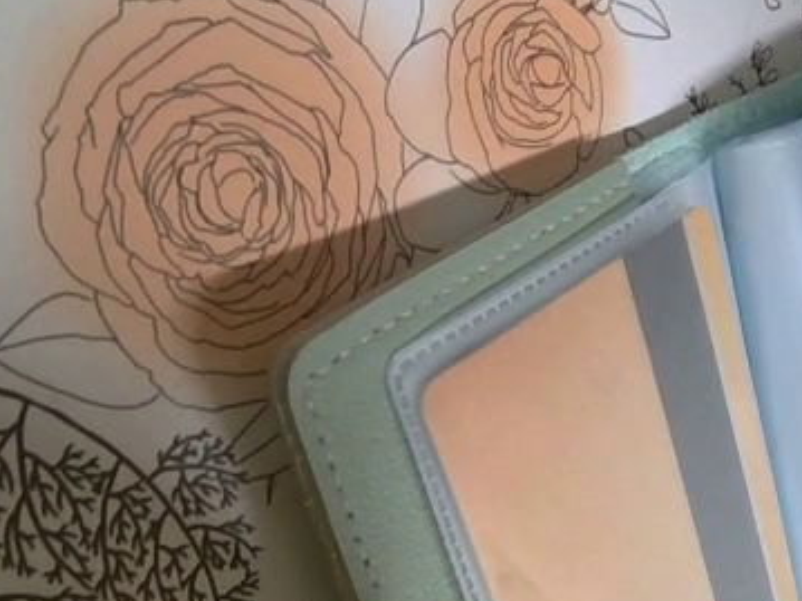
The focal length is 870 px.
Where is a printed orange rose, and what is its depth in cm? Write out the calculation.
Position in the image: (224, 144)
Edge pixels: (93, 39), (341, 302)
Size in pixels = √((341 - 93)² + (302 - 39)²) = 361 px
Physical size ≈ 3.5 cm
Depth = focal length · physical size / size in pixels = 870 · 3.5 / 361 = 8.4 cm
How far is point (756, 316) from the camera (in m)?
0.128
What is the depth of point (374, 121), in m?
0.095
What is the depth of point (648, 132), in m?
0.120
